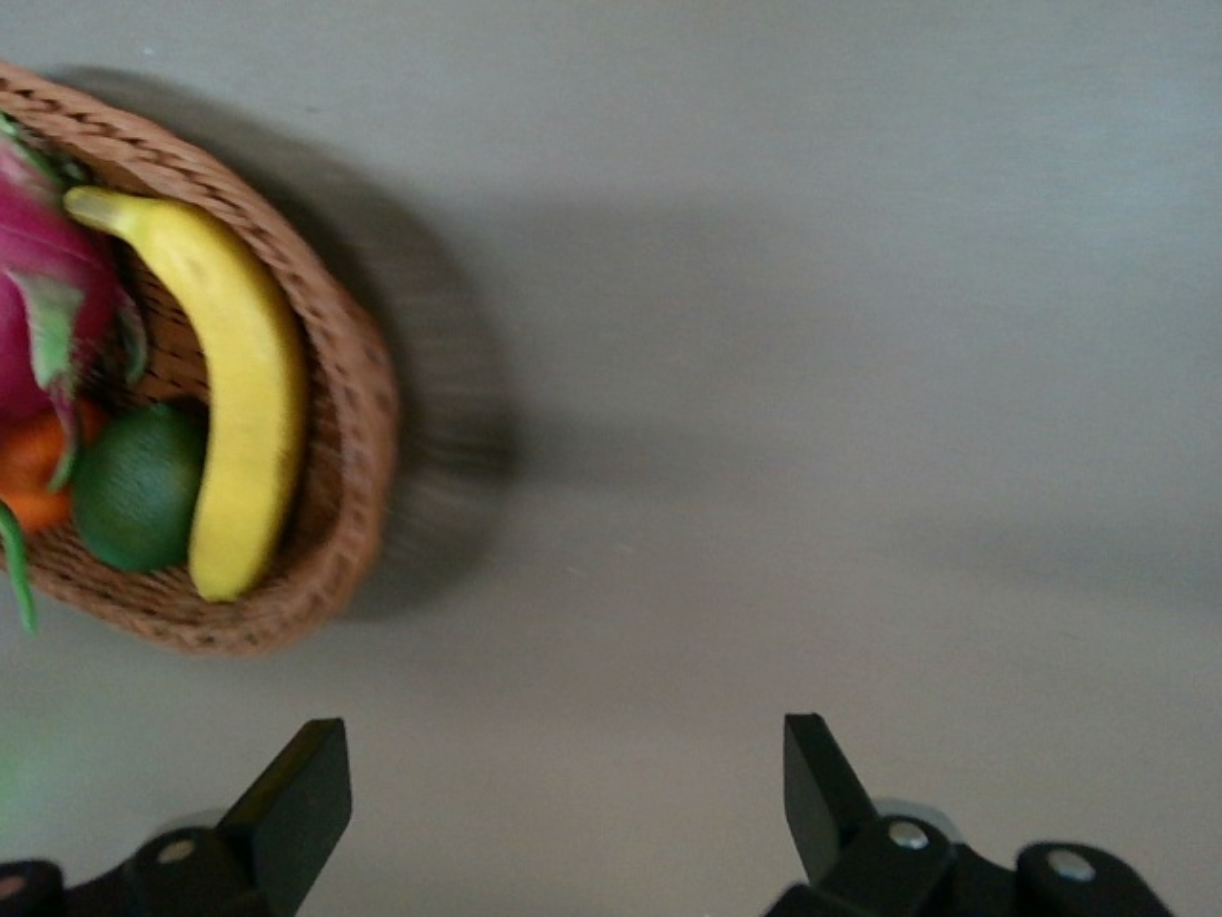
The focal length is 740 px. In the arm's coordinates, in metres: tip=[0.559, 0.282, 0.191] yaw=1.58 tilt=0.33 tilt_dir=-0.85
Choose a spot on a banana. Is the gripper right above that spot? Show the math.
Banana: at (235, 306)
Where the gripper would land: (691, 460)
Gap right in the picture ≈ -0.189 m
Gap up in the picture ≈ 0.073 m
Picture right, in the arm's axes = (cos(yaw), sin(yaw)) = (cos(1.58), sin(1.58)) = (-0.009, 1.000)
Picture up, in the arm's axes = (-sin(yaw), cos(yaw)) = (-1.000, -0.009)
Move = gap right × picture right + gap up × picture up = -0.189 × (-0.009, 1.000) + 0.073 × (-1.000, -0.009) = (-0.071, -0.190) m
Goal = tip + move = (0.559, 0.282) + (-0.071, -0.190) = (0.488, 0.092) m
Length of the move = √((-0.071)² + (-0.190)²) = 0.203 m
Lined up (within 0.02 m)? 0.203 ≥ 0.02, so no
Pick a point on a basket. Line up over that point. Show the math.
Basket: at (340, 554)
Where the gripper would land: (691, 460)
Gap right in the picture ≈ -0.142 m
Gap up in the picture ≈ -0.031 m
Picture right, in the arm's axes = (cos(yaw), sin(yaw)) = (cos(1.58), sin(1.58)) = (-0.009, 1.000)
Picture up, in the arm's axes = (-sin(yaw), cos(yaw)) = (-1.000, -0.009)
Move = gap right × picture right + gap up × picture up = -0.142 × (-0.009, 1.000) + (-0.031) × (-1.000, -0.009) = (0.032, -0.142) m
Goal = tip + move = (0.559, 0.282) + (0.032, -0.142) = (0.591, 0.140) m
Length of the move = √(0.032² + (-0.142)²) = 0.146 m
Lined up to begin with (within 0.02 m)? 0.146 ≥ 0.02, so no
